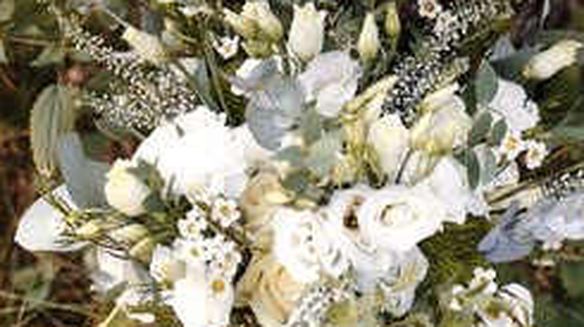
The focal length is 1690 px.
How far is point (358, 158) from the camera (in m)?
0.89
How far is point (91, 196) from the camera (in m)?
0.97
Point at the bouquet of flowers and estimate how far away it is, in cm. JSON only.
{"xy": [322, 180], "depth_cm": 89.0}
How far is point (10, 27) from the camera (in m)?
1.08
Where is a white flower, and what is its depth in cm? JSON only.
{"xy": [201, 156], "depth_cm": 90.2}
